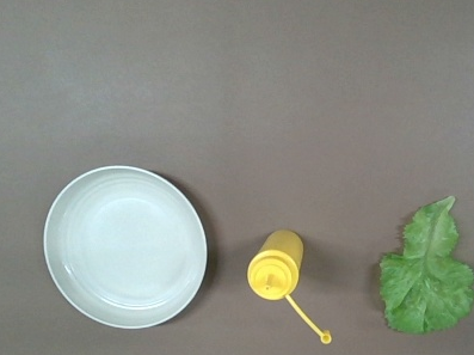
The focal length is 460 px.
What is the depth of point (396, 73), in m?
0.526
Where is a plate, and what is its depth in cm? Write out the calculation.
Location: (124, 237)
Edges: (125, 166), (125, 328)
Apparent span = 328 - 166 = 162 px
True span ≈ 19.7 cm
Depth = focal length * true span / apparent span = 460 * 19.7 / 162 = 55.9 cm
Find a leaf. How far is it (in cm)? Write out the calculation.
Location: (426, 292)
Edges: (410, 221), (438, 329)
Apparent span = sqrt((438 - 410)^2 + (329 - 221)^2) = 112 px
True span ≈ 13.5 cm
Depth = focal length * true span / apparent span = 460 * 13.5 / 112 = 55.4 cm
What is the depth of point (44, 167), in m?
0.562
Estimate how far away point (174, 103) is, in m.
0.542
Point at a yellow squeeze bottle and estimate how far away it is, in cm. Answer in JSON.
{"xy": [275, 267], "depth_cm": 41.6}
